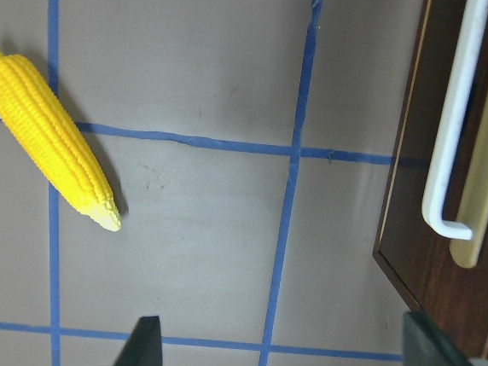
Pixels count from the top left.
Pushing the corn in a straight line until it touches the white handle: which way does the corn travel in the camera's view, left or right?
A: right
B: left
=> A: right
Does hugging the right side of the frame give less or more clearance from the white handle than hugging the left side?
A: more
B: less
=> B: less
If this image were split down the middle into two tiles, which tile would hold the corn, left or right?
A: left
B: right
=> A: left
